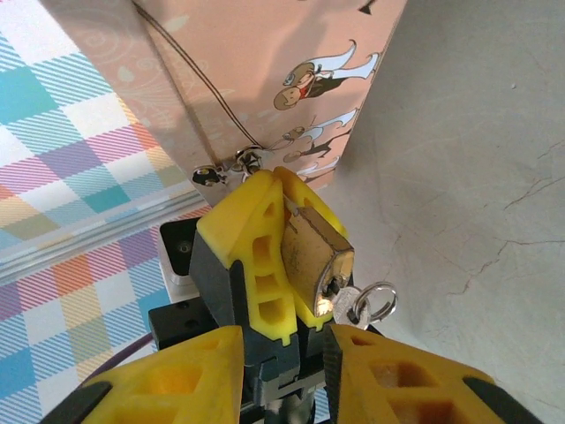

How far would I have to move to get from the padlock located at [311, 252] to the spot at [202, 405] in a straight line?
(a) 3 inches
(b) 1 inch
(a)
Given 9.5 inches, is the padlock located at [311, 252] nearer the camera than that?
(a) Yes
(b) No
(a)
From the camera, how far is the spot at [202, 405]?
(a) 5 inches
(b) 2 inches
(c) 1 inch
(b)
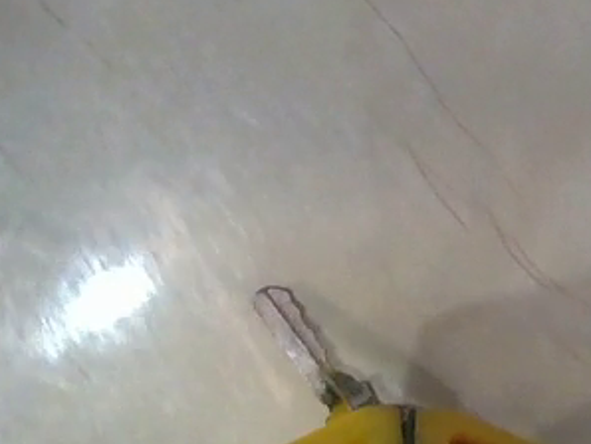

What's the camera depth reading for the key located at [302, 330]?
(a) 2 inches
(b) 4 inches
(b)
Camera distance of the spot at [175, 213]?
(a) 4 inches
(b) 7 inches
(a)
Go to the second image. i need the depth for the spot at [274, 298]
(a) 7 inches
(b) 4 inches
(b)
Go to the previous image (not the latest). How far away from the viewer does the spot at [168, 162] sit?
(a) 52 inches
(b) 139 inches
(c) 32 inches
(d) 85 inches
(c)
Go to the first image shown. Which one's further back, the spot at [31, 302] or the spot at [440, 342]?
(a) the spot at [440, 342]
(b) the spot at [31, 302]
(b)
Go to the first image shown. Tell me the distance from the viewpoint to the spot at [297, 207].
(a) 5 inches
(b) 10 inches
(a)
